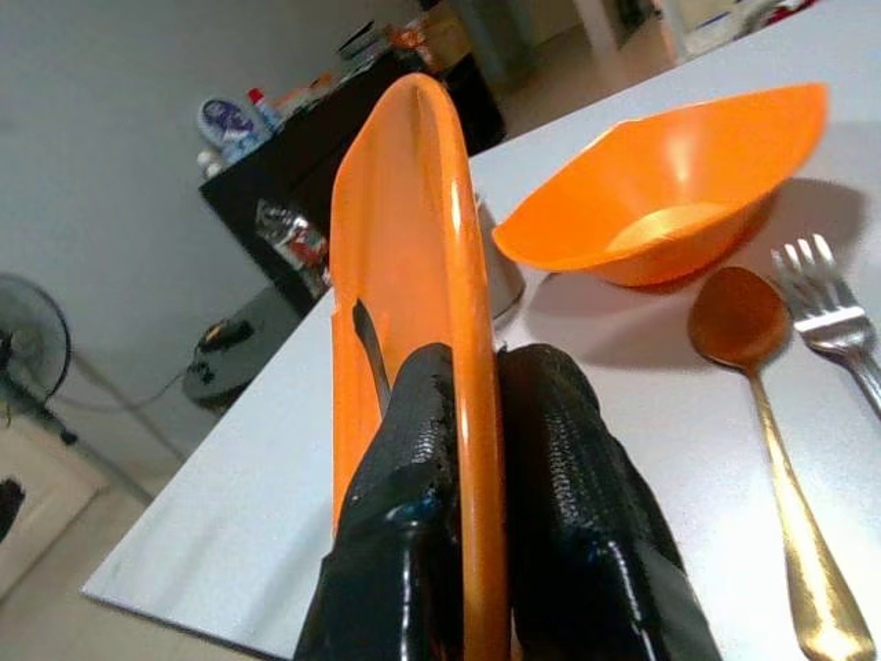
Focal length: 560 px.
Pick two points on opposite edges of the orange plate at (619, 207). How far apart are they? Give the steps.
Actual size ≈ 17.0 cm
Edge pixels: (496, 239), (804, 160)
Size in the image = √((804 - 496)² + (239 - 160)²) = 318 px
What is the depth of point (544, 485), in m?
0.061
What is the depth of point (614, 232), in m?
0.384
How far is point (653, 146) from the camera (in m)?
0.380
